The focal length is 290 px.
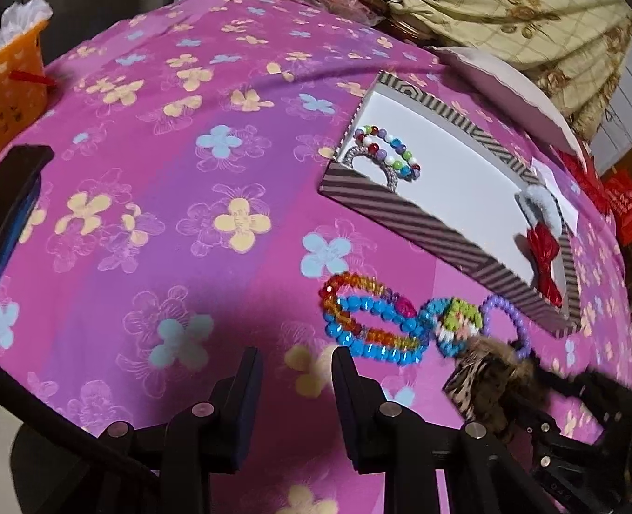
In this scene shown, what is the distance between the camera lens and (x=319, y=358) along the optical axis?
0.167 m

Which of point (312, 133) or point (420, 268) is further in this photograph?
point (312, 133)

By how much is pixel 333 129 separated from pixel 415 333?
207 millimetres

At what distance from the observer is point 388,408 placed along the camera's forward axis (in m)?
0.074

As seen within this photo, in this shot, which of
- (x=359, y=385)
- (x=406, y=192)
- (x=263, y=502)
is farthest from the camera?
(x=406, y=192)

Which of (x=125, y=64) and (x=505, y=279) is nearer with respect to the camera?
(x=505, y=279)

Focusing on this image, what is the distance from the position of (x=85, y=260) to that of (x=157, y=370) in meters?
0.092

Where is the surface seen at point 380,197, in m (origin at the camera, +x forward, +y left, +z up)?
(0.202, -0.047, 0.044)

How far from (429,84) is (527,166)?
243 mm

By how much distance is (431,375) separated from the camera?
0.182 metres

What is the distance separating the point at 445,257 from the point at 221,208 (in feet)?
0.600

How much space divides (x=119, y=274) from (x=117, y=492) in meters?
0.148

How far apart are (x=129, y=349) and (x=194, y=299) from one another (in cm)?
5.2

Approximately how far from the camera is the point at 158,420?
0.123 meters

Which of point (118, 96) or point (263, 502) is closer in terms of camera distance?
point (263, 502)

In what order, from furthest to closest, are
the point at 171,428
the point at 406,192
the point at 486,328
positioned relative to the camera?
the point at 406,192 > the point at 486,328 > the point at 171,428

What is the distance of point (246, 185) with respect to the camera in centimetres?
20.9

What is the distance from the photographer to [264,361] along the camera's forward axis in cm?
15.7

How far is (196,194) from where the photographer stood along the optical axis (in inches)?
7.63

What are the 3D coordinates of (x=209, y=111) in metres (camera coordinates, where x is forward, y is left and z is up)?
(0.235, 0.099, 0.141)

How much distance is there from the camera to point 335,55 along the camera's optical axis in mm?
372

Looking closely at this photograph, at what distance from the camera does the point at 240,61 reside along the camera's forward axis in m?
0.287

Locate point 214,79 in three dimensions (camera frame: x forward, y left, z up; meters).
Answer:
(0.251, 0.104, 0.194)
